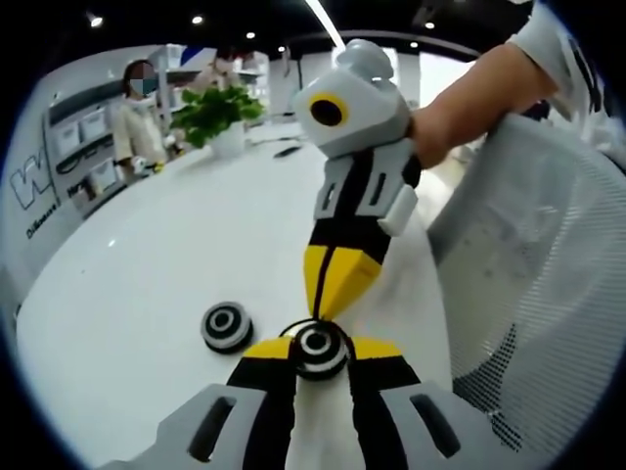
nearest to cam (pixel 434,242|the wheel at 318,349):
wheel at 318,349
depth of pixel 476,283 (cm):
110.1
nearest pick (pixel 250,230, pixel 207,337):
pixel 207,337
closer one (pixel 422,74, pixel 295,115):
pixel 295,115
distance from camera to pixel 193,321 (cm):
15.6
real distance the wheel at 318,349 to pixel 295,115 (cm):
16.4
